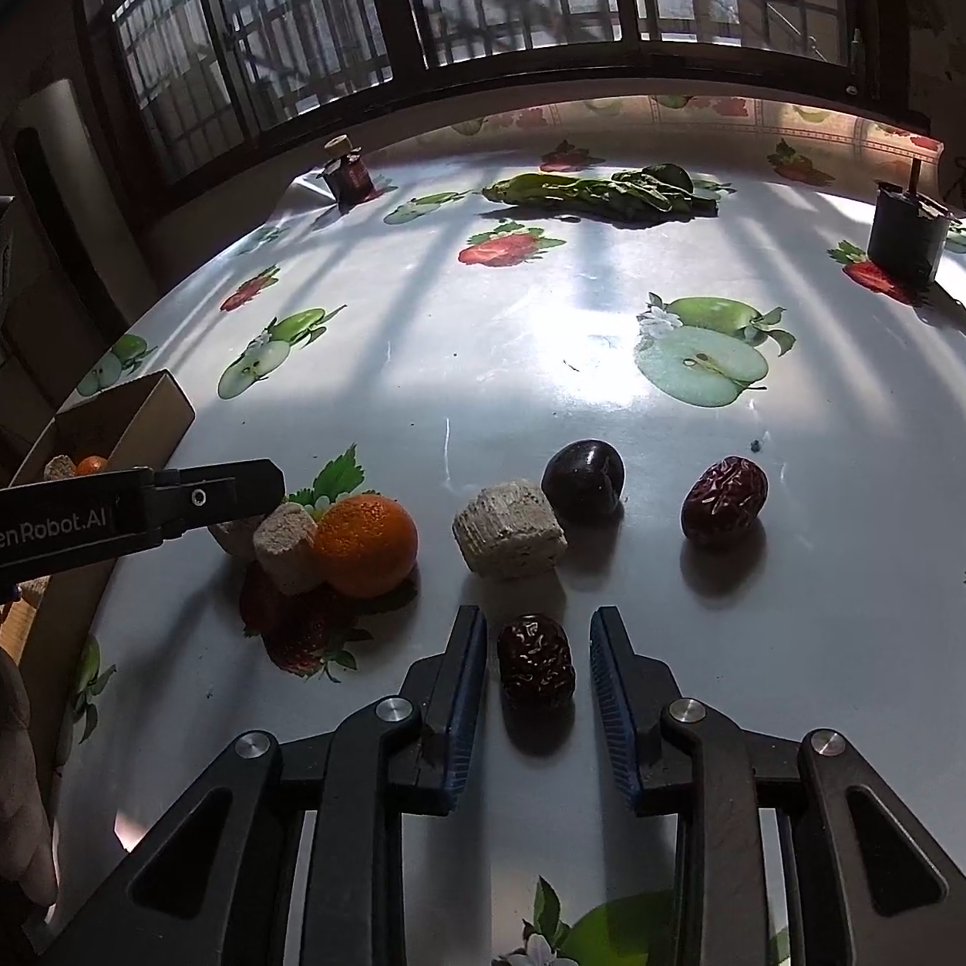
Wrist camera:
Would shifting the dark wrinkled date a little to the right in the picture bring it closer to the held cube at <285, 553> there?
no

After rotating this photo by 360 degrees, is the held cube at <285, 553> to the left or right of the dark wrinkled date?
left

